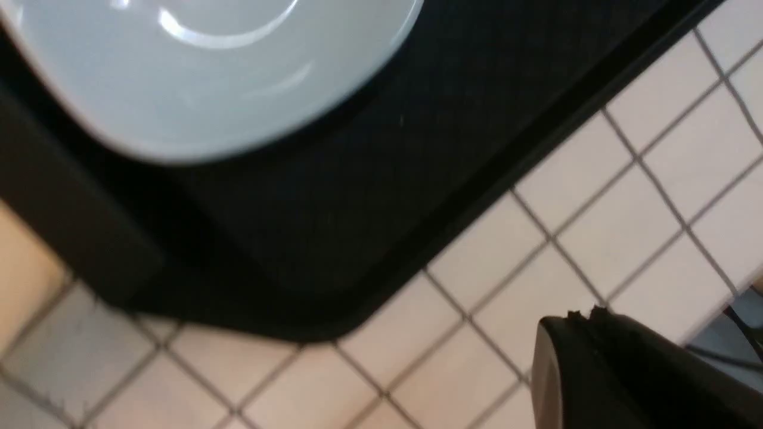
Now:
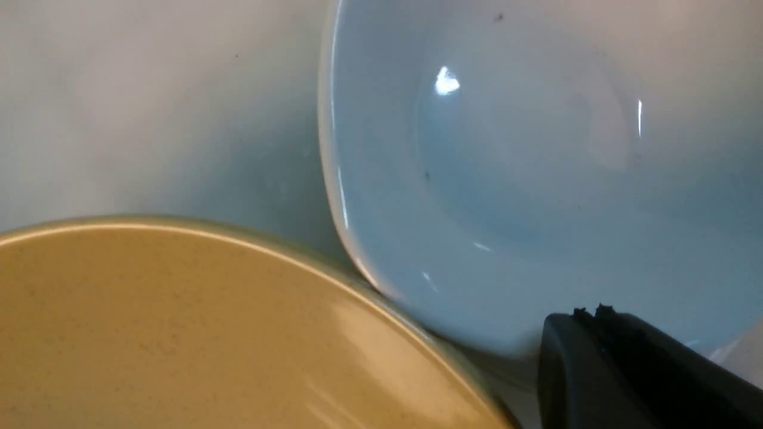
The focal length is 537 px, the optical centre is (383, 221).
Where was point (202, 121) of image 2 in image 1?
out of view
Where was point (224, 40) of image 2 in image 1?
out of view
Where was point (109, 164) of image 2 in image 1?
out of view
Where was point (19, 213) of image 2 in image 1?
out of view
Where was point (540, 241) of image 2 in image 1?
out of view
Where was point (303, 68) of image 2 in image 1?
out of view
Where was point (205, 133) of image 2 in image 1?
out of view
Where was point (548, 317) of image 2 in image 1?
on the gripper
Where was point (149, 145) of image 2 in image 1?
out of view
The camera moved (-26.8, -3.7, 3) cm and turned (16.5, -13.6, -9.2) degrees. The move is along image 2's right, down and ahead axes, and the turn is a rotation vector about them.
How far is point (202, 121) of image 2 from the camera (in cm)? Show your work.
Match in image 1: out of view, so can't triangulate
Estimated depth ~ 21.2 cm
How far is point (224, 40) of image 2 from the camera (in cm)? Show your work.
Match in image 1: out of view, so can't triangulate
Estimated depth ~ 21.3 cm
